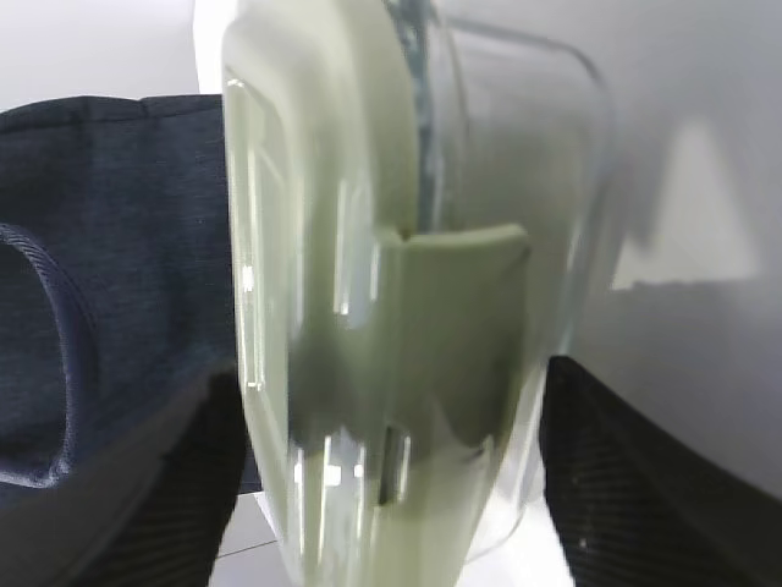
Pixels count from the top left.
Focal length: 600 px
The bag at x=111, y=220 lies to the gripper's left.
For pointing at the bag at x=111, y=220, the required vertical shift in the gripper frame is down.
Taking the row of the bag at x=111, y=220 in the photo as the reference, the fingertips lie below it.
